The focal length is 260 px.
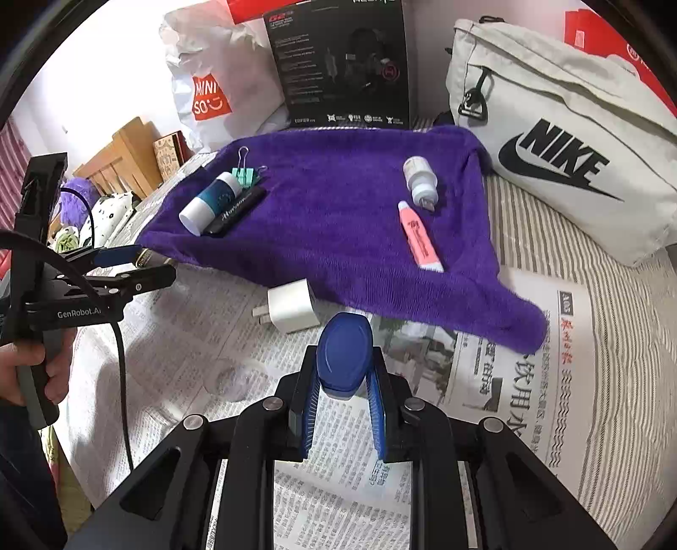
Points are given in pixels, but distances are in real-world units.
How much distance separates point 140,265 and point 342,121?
35.8 centimetres

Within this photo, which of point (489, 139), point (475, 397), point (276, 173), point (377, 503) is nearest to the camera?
point (377, 503)

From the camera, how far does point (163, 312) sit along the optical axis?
20.9cm

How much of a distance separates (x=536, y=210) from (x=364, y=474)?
0.941ft

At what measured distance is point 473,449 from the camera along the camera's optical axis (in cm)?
6.0

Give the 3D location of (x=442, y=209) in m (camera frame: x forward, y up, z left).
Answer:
(0.220, 0.073, -0.090)

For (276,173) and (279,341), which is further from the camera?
(276,173)

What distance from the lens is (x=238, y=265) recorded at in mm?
198

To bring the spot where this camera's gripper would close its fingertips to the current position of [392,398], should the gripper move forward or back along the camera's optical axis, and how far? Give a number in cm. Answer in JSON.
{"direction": "back", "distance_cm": 5.0}

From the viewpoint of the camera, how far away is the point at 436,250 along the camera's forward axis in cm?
19.6

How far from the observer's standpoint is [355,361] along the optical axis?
0.100m

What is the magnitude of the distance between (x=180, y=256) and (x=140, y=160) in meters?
0.774

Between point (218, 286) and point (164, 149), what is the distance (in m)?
0.779

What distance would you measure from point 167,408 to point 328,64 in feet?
1.494

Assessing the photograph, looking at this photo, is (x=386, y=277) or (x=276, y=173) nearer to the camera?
(x=386, y=277)

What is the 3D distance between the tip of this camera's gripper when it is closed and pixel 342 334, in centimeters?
2.7

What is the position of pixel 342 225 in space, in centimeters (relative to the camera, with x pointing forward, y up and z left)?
(22.6, 5.5, 0.1)

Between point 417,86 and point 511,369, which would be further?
point 417,86

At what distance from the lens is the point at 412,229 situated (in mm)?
196

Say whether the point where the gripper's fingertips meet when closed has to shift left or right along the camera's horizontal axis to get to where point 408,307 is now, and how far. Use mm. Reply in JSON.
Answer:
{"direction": "right", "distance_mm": 40}

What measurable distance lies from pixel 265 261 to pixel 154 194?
0.398m

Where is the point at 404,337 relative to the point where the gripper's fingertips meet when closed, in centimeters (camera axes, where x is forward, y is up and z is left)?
(3.7, 0.4, -3.9)

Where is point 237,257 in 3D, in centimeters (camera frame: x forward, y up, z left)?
(19.0, 2.4, 8.3)

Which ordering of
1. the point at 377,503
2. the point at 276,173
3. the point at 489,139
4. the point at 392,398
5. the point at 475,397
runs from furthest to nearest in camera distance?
the point at 276,173, the point at 489,139, the point at 475,397, the point at 377,503, the point at 392,398

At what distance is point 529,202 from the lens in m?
0.223

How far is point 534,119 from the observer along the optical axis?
16.2 cm

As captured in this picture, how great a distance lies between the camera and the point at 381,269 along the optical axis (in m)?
0.152
